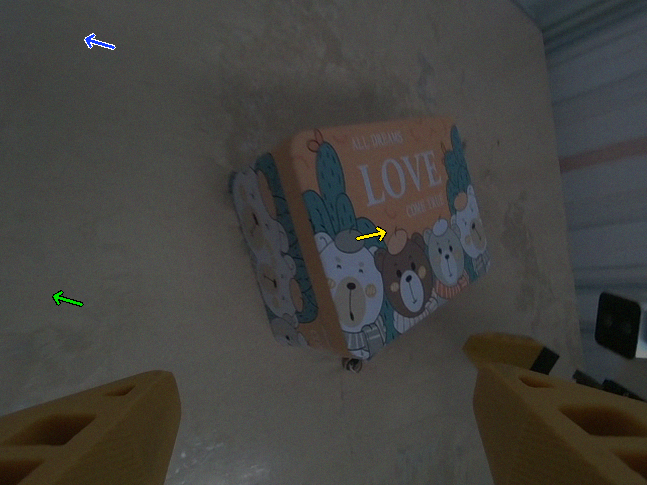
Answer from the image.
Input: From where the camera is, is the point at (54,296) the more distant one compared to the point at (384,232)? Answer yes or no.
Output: No
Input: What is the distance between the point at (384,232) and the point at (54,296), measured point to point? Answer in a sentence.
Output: The point at (54,296) lies at a distance from the point at (384,232) of about 17.9cm.
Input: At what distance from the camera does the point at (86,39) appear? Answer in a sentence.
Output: The point at (86,39) lies at roughly 21.3cm from the camera.
